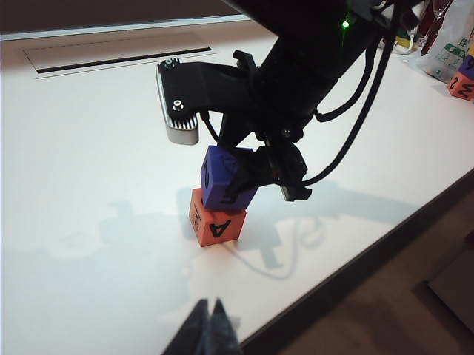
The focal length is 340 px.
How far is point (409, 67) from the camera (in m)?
0.984
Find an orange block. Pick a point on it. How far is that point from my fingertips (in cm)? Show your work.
Where the fingertips would meet: at (210, 312), depth ≈ 9.5 cm
Orange block: at (215, 225), depth ≈ 38.4 cm
Ahead = object depth − fingertip depth = 38.4 − 9.5 = 28.9 cm
Right of the fingertips ≈ -2.3 cm
Down from the fingertips ≈ 1.7 cm
Total distance = √(ahead² + right² + down²) = √(28.9² + (-2.3)² + 1.7²) = 29.0 cm
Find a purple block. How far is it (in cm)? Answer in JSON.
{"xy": [219, 168], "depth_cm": 34.6}
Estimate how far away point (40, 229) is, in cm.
37.7
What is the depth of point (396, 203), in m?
0.538
